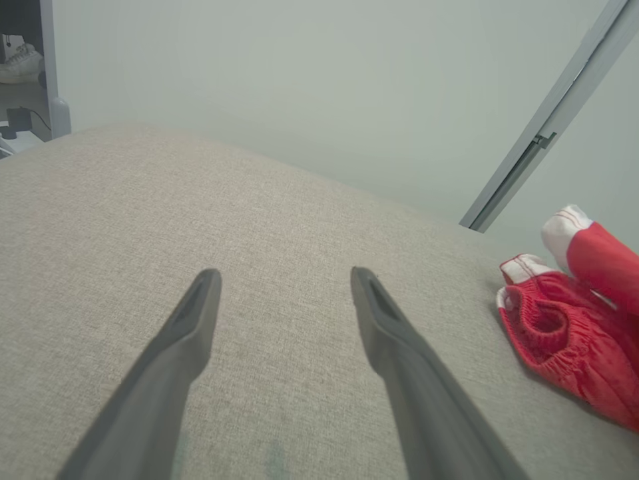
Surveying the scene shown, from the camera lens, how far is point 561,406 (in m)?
0.235

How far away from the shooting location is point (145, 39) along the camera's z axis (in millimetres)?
626

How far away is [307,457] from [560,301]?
233mm

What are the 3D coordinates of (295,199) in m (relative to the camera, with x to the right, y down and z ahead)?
(-0.025, -0.045, 0.362)

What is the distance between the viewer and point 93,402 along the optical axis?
0.472 ft

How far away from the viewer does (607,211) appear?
75.8 cm

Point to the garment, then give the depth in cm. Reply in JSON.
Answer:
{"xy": [598, 333], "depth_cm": 23.7}

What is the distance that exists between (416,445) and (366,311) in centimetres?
3.4

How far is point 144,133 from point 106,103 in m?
0.404

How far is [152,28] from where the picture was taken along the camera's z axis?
61.4cm

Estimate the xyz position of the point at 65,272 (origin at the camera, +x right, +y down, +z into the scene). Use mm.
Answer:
(-159, 20, 192)

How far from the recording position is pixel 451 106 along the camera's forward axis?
0.668 metres

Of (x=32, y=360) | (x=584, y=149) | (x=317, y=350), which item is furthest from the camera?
(x=584, y=149)

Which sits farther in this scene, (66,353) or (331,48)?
(331,48)

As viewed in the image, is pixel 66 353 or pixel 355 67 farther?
pixel 355 67

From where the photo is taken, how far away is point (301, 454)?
15.8cm

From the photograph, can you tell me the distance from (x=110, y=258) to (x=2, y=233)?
0.247ft

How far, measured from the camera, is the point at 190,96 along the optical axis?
2.228 ft
